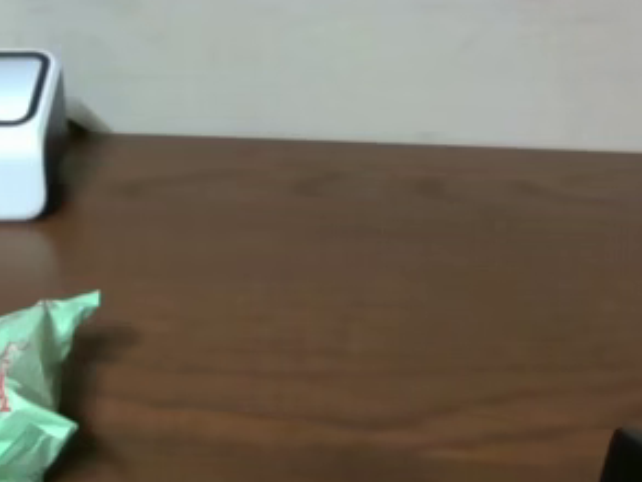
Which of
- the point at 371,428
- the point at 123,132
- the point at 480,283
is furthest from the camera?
the point at 123,132

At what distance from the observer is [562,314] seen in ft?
1.342

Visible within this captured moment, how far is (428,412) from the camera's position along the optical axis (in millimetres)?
335

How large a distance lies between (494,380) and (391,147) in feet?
0.915

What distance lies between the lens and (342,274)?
0.431 metres

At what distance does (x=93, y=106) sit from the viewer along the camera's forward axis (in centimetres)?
58.1

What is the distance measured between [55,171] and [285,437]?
27.7 cm

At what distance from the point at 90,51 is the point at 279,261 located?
0.260 meters

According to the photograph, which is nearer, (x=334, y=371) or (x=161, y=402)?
(x=161, y=402)

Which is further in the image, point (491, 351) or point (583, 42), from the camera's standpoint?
point (583, 42)

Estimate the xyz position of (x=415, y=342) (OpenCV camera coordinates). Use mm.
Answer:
(48, 53, 379)

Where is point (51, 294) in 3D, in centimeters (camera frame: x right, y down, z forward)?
(-15.6, 3.1, 39.5)

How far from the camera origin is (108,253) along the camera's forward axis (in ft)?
1.427

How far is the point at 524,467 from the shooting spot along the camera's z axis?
1.023ft

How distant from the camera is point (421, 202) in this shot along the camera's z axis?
514mm

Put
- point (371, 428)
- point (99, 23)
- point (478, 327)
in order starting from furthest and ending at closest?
1. point (99, 23)
2. point (478, 327)
3. point (371, 428)

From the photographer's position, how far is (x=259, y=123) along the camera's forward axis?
0.592m

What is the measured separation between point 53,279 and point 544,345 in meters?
0.276

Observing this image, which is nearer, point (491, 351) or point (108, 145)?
point (491, 351)

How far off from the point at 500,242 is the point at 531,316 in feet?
0.264

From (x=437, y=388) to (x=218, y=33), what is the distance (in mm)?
338

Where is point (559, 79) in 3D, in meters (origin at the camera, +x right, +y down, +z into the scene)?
(0.182, -0.125, 0.577)

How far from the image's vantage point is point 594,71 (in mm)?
575
